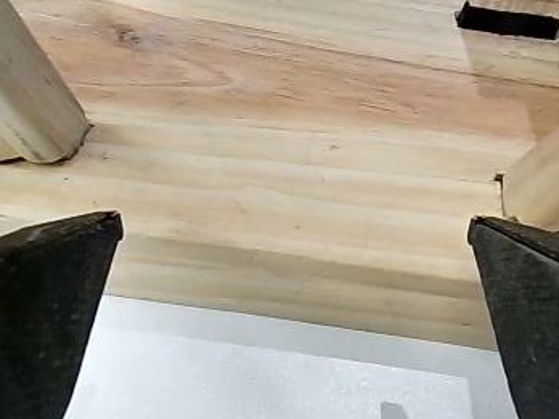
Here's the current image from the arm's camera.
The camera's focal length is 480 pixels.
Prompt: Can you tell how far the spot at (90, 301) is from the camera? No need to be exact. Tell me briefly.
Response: 9cm or so.

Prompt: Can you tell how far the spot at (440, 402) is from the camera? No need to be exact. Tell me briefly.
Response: 12cm or so.

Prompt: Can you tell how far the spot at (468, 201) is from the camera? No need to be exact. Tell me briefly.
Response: 13cm or so.

